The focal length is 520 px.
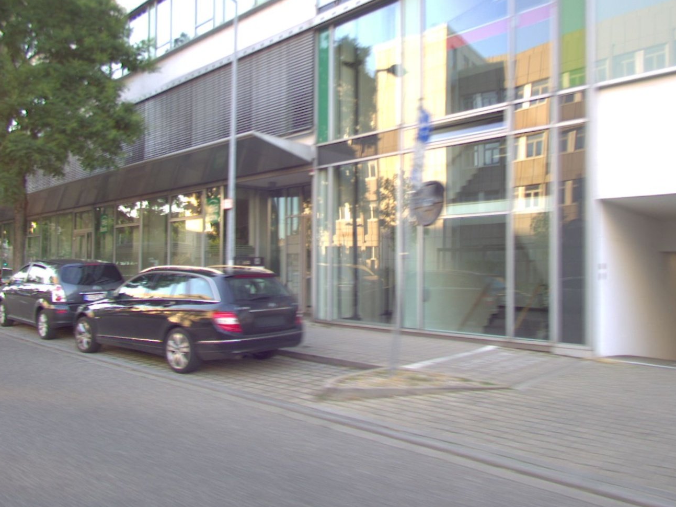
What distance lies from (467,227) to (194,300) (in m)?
7.60

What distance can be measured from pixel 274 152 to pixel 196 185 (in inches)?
177

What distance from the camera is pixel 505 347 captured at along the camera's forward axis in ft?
29.5

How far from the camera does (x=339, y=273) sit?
12346 millimetres

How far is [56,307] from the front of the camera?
32.9 ft

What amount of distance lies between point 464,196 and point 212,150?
19.2 feet

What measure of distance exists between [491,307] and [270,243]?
6423 mm

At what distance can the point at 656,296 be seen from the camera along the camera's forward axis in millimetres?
11575

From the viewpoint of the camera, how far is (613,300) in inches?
350

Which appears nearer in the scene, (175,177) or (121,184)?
(175,177)

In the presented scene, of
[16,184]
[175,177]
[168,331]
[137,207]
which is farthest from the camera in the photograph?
[137,207]

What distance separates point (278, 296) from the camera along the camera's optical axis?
24.2ft

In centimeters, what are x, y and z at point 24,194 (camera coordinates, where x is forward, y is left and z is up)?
(1126, 696, 127)

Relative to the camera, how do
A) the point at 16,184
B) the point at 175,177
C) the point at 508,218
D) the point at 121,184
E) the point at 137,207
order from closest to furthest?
the point at 508,218 → the point at 16,184 → the point at 175,177 → the point at 121,184 → the point at 137,207

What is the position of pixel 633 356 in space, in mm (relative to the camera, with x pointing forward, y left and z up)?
(9387, -5177, -1750)

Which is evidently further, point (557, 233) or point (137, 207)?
point (137, 207)

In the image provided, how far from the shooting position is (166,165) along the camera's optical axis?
528 inches

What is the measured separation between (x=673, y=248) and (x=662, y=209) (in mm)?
2617

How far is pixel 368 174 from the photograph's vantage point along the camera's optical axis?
1340 cm

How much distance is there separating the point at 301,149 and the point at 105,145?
177 inches

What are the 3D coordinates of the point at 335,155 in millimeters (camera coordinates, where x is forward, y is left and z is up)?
(11691, 64, 2127)

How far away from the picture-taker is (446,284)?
1183 centimetres

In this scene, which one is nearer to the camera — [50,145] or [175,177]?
[50,145]
